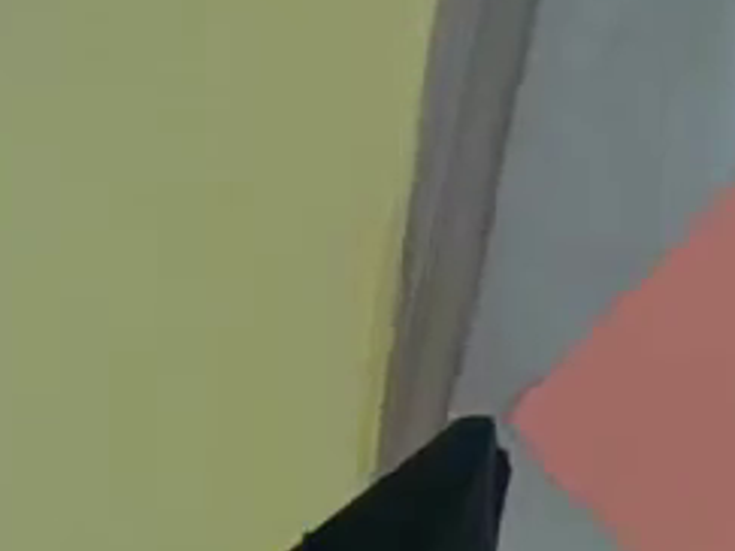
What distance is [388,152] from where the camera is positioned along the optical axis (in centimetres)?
26.7

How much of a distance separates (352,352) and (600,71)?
0.106m

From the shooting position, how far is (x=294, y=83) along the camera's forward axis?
0.869 ft

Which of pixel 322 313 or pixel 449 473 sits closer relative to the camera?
pixel 449 473

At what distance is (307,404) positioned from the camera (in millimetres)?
265

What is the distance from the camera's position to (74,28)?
0.261 m

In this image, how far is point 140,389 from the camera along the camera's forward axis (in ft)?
0.859

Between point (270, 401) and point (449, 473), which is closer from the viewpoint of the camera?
point (449, 473)

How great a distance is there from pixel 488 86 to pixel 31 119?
116 mm

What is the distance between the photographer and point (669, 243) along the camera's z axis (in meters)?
0.277

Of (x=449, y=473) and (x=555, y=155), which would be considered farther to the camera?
(x=555, y=155)

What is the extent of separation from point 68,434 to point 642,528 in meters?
0.158

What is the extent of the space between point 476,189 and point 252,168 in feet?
0.196

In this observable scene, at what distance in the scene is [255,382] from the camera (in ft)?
0.865

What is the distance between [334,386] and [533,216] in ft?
0.236

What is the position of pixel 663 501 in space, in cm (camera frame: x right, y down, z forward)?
(8.7, 6.7, 27.7)

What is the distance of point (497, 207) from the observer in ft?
0.894

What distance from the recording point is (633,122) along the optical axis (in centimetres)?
27.5

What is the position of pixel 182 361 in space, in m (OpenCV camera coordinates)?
(-0.046, 0.022, 0.262)

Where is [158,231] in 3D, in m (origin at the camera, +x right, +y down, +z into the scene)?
(-0.051, -0.011, 0.262)

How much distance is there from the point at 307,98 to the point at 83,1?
58mm
